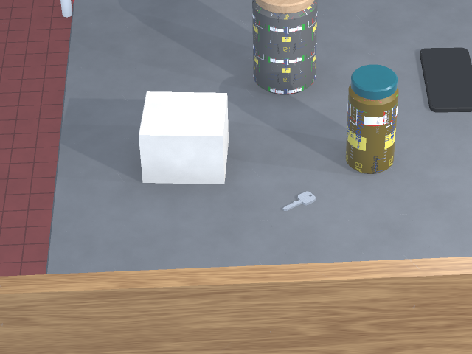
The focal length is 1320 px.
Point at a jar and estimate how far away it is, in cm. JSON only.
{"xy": [372, 119], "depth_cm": 160.5}
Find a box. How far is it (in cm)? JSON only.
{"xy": [184, 138], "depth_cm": 161.4}
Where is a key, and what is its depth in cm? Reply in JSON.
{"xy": [302, 200], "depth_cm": 162.8}
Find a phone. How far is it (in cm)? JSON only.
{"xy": [448, 79], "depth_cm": 180.8}
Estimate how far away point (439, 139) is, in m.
1.721
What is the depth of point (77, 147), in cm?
172.2
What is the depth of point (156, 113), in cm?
164.5
